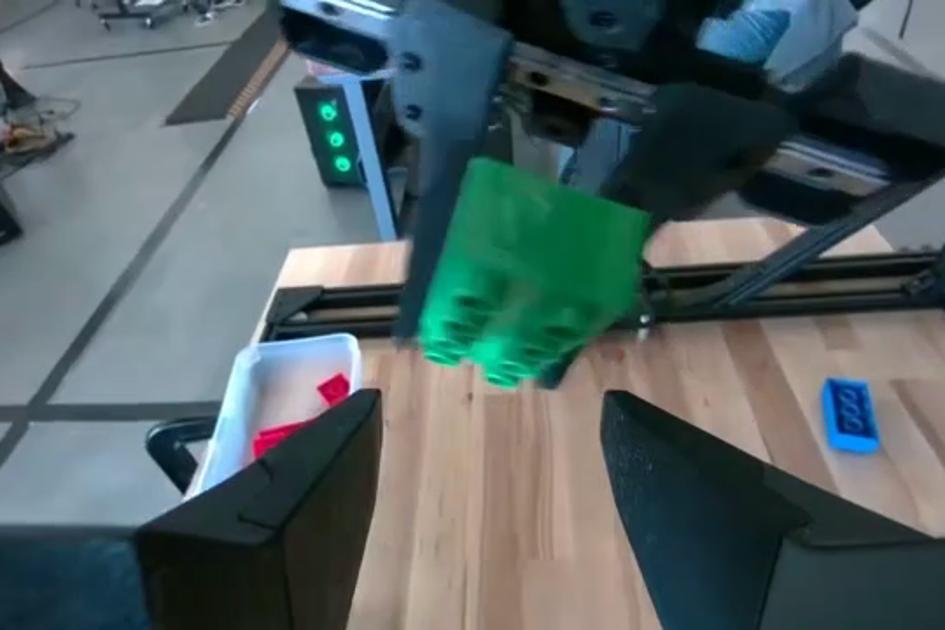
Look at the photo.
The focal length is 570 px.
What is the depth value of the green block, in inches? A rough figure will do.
About 4 in

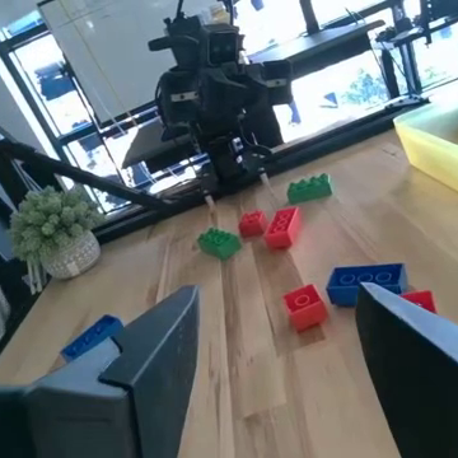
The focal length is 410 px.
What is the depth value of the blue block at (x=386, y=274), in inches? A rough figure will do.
About 14 in

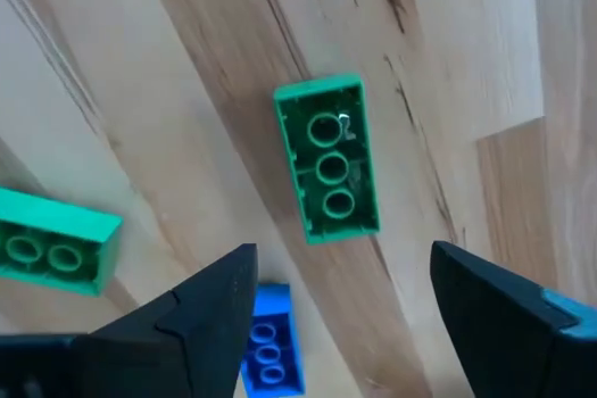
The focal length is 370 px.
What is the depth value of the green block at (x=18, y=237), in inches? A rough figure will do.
About 6 in

